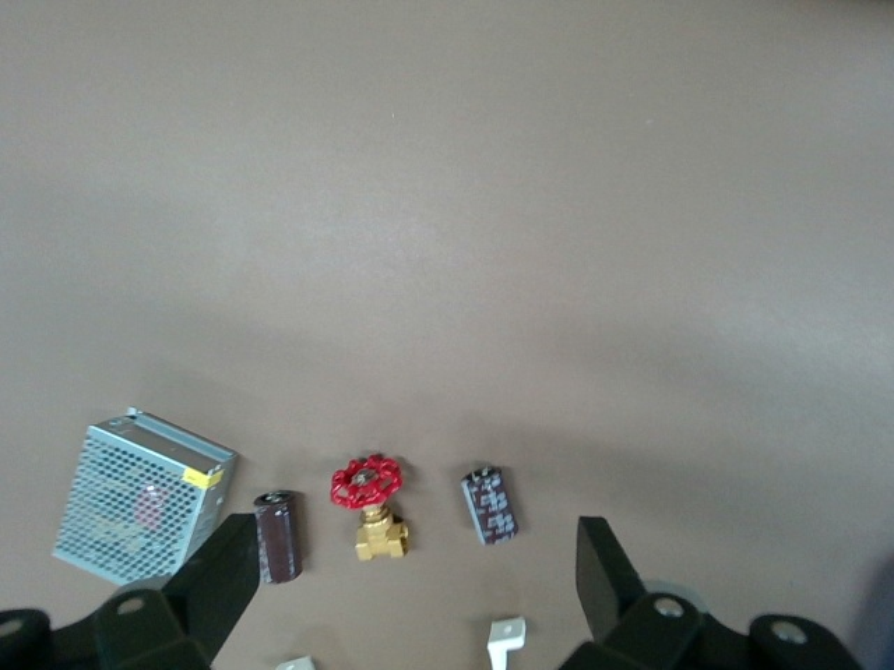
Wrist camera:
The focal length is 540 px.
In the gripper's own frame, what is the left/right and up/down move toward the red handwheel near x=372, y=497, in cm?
To center the red handwheel near x=372, y=497 on the tool axis, the gripper moves 4.3 cm left and 6.0 cm down.

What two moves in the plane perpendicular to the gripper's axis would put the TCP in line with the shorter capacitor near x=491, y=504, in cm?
To center the shorter capacitor near x=491, y=504 on the tool axis, the gripper moves 3.7 cm right and 6.9 cm down.

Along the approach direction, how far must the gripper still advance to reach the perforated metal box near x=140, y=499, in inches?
It's 8.8 in.

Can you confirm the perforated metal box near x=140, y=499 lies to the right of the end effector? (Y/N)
N

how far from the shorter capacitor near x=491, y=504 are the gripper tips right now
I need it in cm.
The gap is 21.8 cm.

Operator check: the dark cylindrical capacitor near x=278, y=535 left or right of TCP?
My answer: left.

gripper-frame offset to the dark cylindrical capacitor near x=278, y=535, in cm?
Move the gripper 11.8 cm left, 10.2 cm down and 22.7 cm forward.

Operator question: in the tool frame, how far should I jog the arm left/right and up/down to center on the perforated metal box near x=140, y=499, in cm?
To center the perforated metal box near x=140, y=499 on the tool axis, the gripper moves 21.8 cm left and 7.4 cm down.

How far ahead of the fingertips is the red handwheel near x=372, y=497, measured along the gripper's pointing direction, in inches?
Around 7.7 in forward.

